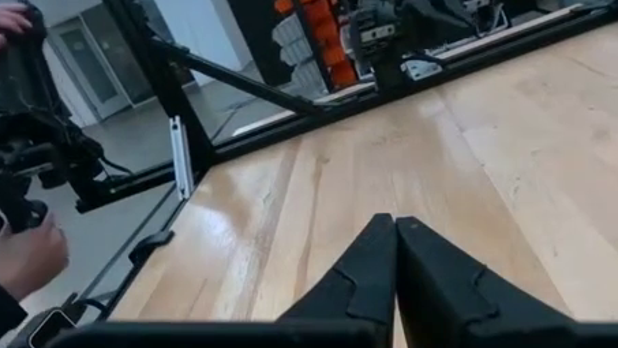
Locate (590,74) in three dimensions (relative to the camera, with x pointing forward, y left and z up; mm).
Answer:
(512, -347, 123)

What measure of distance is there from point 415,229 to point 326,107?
0.672 meters

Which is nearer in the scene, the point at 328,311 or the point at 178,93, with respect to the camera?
the point at 328,311

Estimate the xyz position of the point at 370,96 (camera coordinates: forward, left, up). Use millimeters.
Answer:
(725, -103, 129)

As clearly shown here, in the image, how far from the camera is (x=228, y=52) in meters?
4.575

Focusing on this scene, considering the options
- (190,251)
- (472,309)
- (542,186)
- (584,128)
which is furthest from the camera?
(190,251)

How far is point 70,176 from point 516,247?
2.584 feet

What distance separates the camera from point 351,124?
0.700 m

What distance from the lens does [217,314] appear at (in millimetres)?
410

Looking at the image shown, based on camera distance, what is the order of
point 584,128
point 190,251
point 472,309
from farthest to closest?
point 190,251 → point 584,128 → point 472,309

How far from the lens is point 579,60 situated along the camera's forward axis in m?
0.556

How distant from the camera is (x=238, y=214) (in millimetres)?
576

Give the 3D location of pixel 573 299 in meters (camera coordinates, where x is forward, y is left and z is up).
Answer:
(0.263, -0.164, -0.078)

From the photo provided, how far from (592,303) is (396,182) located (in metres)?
0.249

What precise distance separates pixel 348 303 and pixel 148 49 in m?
0.734

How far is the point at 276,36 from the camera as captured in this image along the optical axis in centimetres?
262.1

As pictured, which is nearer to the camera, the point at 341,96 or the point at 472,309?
the point at 472,309

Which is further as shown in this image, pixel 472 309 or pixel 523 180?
pixel 523 180

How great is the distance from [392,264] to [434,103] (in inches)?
23.54

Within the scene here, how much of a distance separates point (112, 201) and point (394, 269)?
870 millimetres

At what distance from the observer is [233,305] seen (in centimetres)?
41.1

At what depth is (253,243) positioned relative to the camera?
0.496 metres

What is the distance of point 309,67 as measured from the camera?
2604 millimetres
